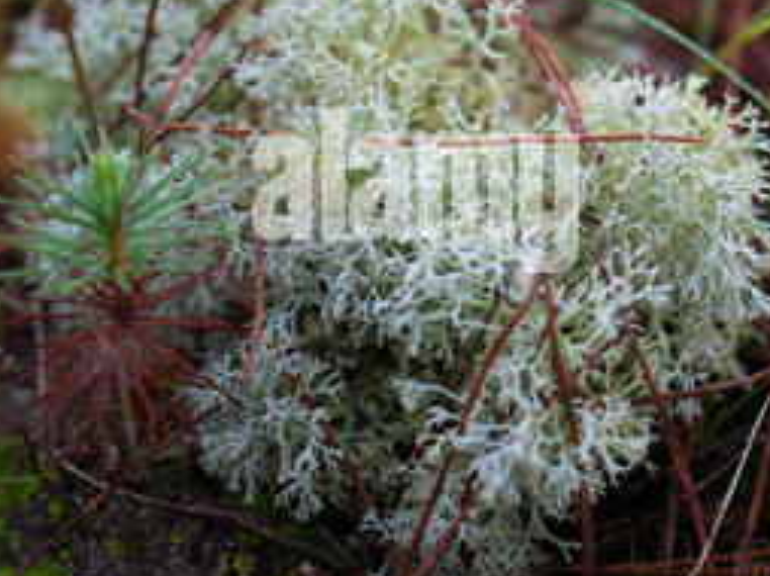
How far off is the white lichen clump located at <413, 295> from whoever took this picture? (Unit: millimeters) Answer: 296 mm
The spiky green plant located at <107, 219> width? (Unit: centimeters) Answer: 3.4 cm
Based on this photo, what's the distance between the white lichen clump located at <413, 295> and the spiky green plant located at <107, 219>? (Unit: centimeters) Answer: 6.2 cm
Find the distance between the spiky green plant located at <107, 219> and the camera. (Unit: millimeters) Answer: 275 mm
